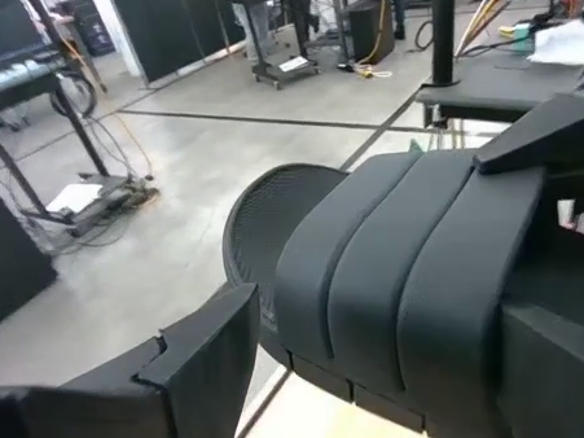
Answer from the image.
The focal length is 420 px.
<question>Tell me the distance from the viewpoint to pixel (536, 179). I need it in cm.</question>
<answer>That's 12 cm.</answer>
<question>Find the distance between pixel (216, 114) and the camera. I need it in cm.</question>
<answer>That's 413 cm.</answer>
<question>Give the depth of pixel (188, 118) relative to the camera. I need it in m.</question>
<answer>I'd say 4.23 m.</answer>
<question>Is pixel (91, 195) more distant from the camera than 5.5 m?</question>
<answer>no</answer>
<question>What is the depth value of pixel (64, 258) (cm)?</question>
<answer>About 268 cm.</answer>
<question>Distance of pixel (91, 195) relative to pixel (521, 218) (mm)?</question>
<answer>About 3191 mm, straight-line.</answer>
